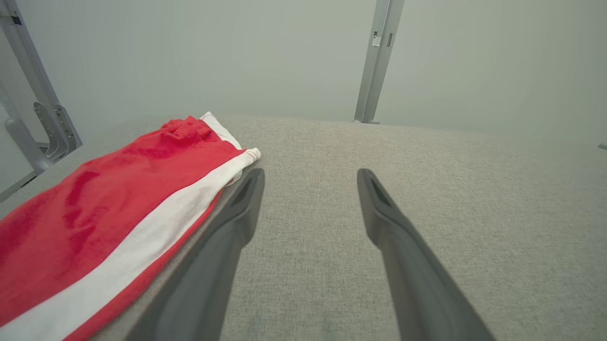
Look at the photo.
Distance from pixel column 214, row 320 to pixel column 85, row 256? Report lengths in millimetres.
177 millimetres
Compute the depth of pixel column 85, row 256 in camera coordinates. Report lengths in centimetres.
16.6 centimetres
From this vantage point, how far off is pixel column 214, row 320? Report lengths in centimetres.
6.1 centimetres
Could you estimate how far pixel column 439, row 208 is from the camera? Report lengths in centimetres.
24.9 centimetres
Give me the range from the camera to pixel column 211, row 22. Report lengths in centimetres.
60.5 centimetres
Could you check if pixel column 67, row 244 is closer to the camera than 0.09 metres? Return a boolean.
false
